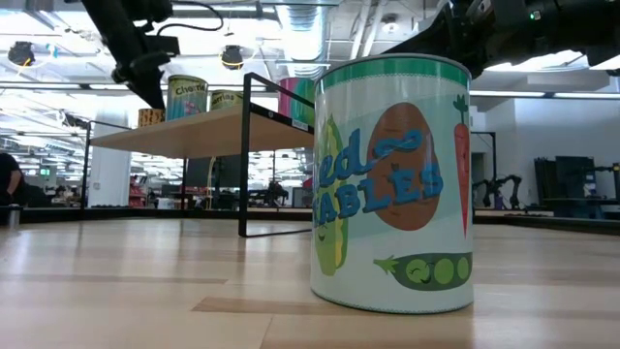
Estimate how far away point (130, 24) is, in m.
0.528
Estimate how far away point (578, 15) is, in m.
0.270
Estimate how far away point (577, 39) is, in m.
0.283
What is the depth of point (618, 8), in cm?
26.6
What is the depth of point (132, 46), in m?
0.529
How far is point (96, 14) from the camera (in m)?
0.502
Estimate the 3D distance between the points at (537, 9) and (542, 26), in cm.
1.5
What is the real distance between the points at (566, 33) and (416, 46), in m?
0.126
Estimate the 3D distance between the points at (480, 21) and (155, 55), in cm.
45.4
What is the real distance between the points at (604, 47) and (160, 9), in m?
0.638
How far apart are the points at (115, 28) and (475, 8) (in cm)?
52.6
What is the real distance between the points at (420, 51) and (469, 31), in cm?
4.3
